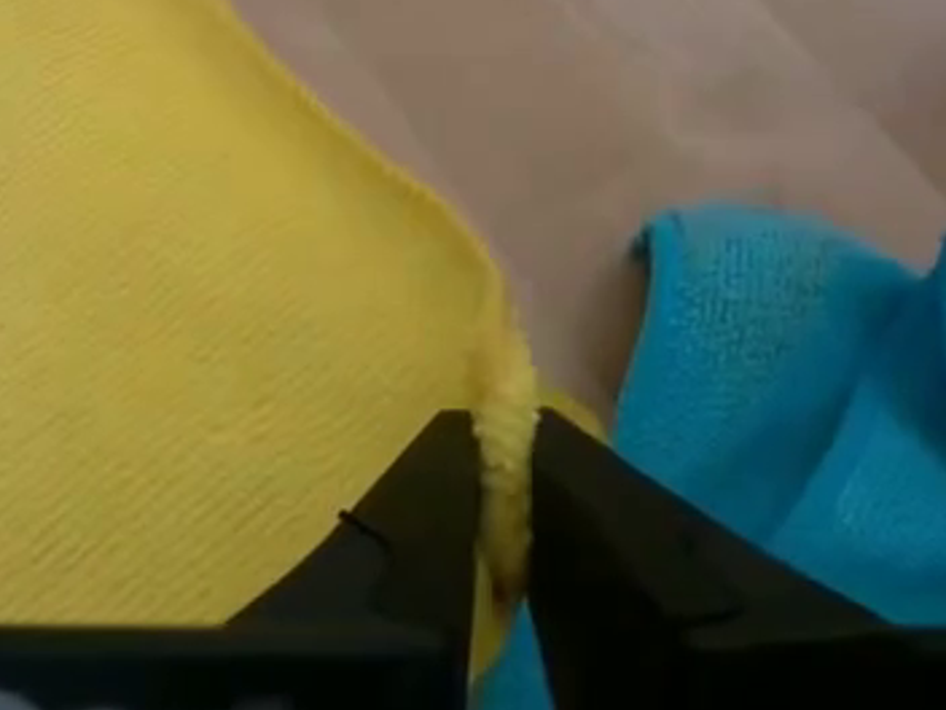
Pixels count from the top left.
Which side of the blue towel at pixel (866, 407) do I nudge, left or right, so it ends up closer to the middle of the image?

right

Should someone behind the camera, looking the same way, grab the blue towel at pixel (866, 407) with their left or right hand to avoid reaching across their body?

right

